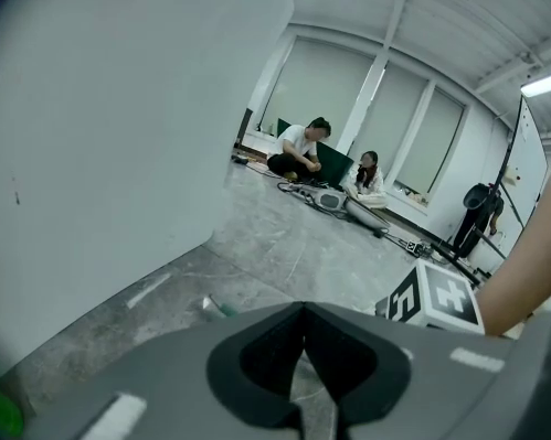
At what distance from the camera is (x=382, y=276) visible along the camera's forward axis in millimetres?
508

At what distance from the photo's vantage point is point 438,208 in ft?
6.387

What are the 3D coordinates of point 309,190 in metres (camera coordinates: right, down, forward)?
(0.214, -0.191, 1.027)

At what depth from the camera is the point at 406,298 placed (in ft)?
0.371

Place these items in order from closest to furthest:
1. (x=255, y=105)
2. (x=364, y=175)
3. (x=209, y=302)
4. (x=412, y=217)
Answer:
(x=209, y=302) → (x=364, y=175) → (x=412, y=217) → (x=255, y=105)

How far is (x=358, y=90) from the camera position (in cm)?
213.3

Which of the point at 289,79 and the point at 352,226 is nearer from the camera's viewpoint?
the point at 352,226

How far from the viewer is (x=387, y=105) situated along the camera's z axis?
6.551 ft

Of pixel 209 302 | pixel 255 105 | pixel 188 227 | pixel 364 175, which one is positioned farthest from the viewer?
pixel 255 105

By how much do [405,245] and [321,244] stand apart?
883 mm

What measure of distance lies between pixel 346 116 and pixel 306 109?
27.18 inches

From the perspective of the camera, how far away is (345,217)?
1026 millimetres

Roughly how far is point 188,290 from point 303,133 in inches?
70.35

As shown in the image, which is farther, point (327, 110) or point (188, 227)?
point (327, 110)

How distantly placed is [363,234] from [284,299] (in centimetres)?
76.2

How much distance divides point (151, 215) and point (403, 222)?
3.005 metres

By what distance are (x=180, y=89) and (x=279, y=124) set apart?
2238 millimetres

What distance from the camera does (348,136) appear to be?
2289 millimetres

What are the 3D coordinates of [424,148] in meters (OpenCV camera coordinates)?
(2.321, -1.194, 1.896)

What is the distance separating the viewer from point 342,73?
2130 mm

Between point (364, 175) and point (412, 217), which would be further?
point (412, 217)

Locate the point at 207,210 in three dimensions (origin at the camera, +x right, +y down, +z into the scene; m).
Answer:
(-0.152, -0.022, 0.363)

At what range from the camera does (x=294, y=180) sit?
1.617 metres
